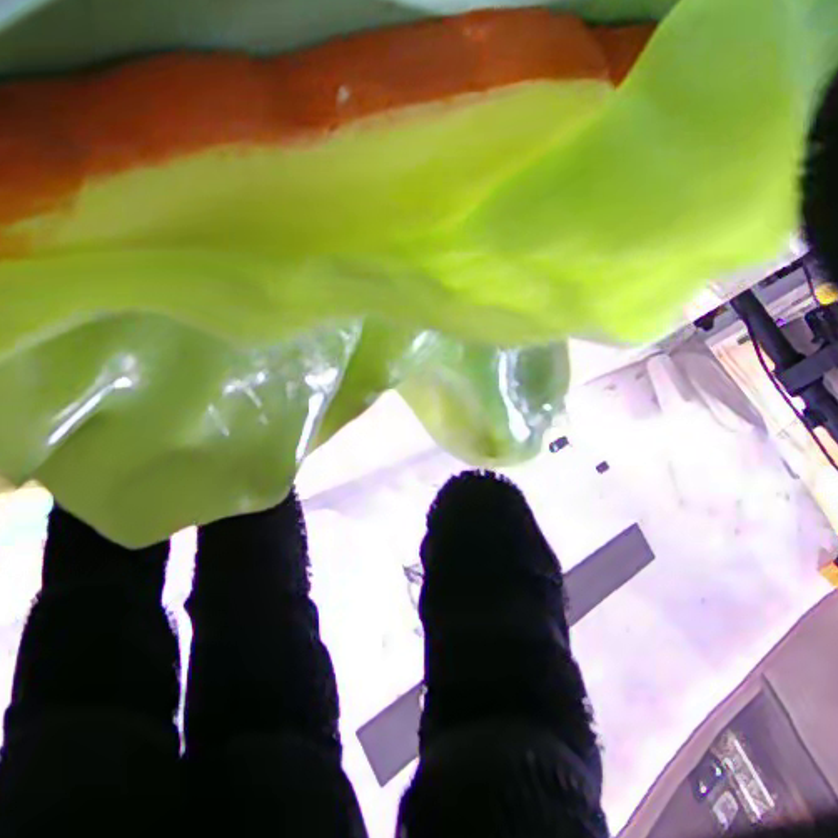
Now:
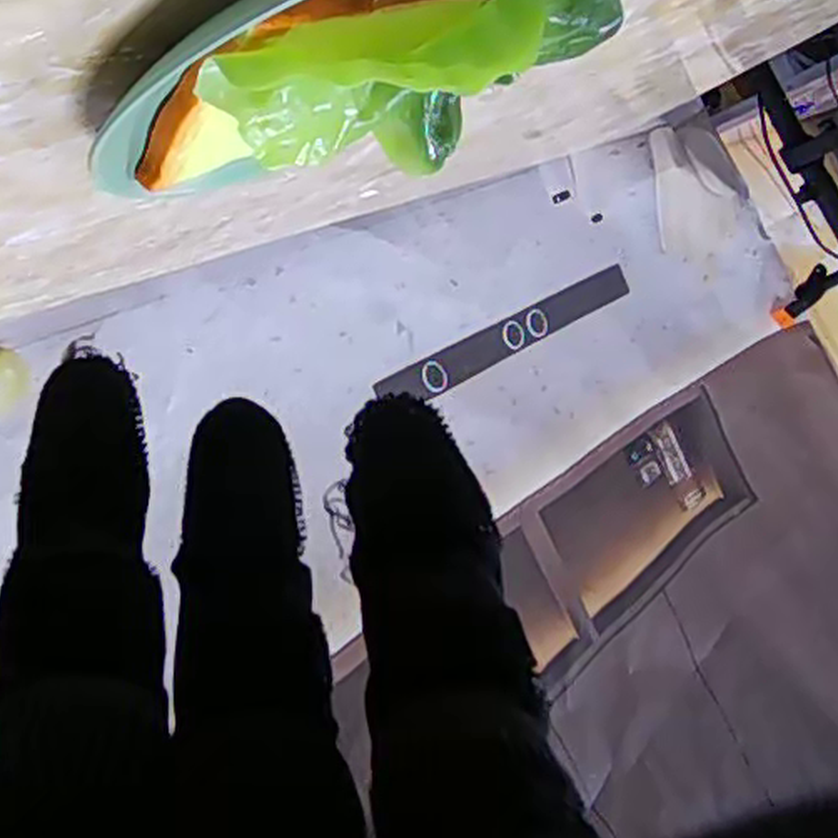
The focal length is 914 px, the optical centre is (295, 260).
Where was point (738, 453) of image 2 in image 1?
[822, 761]
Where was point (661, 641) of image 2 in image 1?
out of view
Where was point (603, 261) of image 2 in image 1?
[619, 521]
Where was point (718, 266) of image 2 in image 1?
[748, 516]
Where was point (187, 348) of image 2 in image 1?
hidden
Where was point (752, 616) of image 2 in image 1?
out of view
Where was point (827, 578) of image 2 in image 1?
out of view
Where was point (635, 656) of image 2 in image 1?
out of view
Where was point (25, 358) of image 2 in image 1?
out of view
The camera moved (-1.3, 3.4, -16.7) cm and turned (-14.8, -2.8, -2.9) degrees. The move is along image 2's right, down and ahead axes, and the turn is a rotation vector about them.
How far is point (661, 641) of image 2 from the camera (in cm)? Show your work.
Same point in image 1: out of view, so can't triangulate
Depth ≈ 87.0 cm
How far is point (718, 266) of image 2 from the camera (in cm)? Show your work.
Same point in image 1: (748, 516)
Lens distortion: small
Without the rotation = (748, 516) rotated by (14.8, 2.8, 2.9) degrees = (778, 300)
Shift in x = 778 - 718 = 60 px
Pixels from centre = 778 - 295 = 483 px
Depth = (focal length · move right - pixels from centre · move ahead) / shift = (914 · (-1.3) - 483 · (-16.7)) / 60 = (-1188.2 - (-8066.1)) / 60 = 6877.9 / 60 = 114.6 cm
